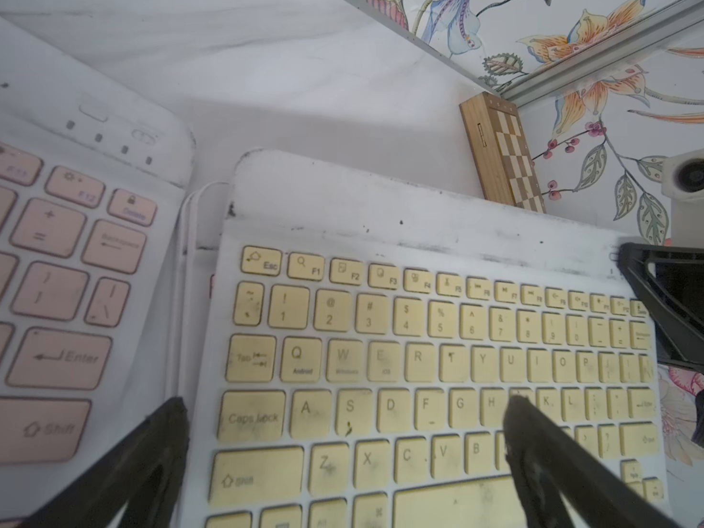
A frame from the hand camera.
### Does the ray from the fingers go within 3.5 centimetres of the keys at x=390, y=351?
a) No b) Yes
b)

### Sideways adjustment for the wooden chessboard at x=507, y=152?
a) 18.2 centimetres right b) 18.2 centimetres left
a)

### How far must I push the gripper forward so the fingertips line up with the wooden chessboard at x=507, y=152?
a) 30.6 centimetres b) 160.3 centimetres c) 92.3 centimetres d) 53.2 centimetres
a)

### How far must the end effector move forward until its tips are level with the keys at x=390, y=351?
a) 1.2 centimetres b) 2.6 centimetres c) 0.5 centimetres
b)

